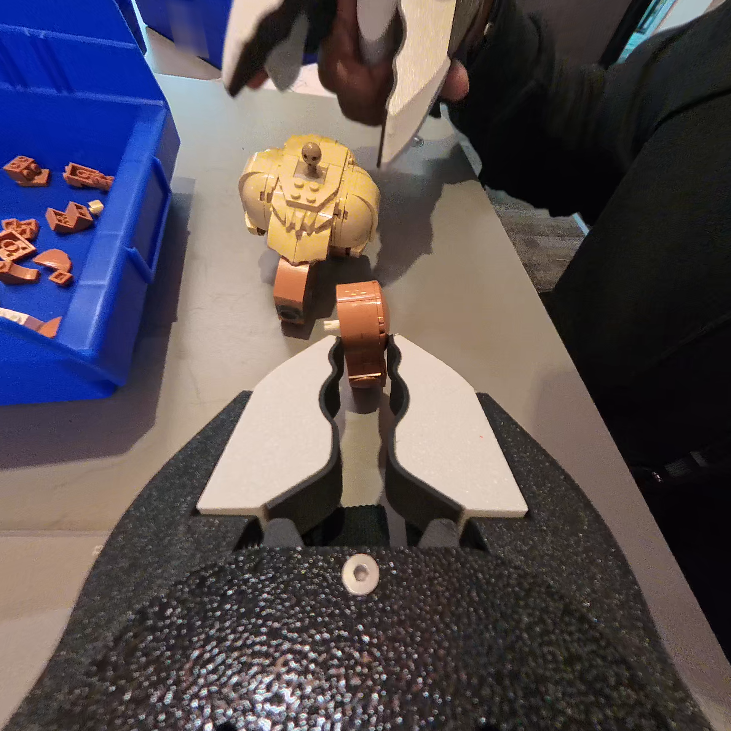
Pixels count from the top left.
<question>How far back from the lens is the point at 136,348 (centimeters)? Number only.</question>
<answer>17.4</answer>
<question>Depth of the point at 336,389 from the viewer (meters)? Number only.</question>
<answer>0.105</answer>
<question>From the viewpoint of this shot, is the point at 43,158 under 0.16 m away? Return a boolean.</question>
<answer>False</answer>
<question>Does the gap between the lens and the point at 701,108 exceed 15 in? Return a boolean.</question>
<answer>False</answer>
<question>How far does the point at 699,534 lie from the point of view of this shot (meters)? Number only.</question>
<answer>0.163</answer>
